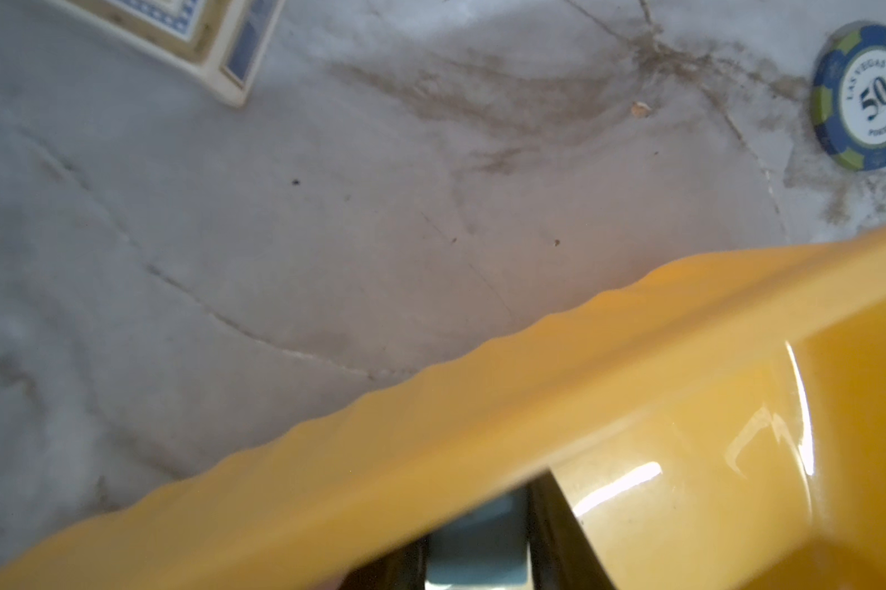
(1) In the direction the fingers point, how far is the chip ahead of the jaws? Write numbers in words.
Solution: six centimetres
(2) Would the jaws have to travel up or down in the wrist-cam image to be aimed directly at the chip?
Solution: up
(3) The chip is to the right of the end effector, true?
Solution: yes
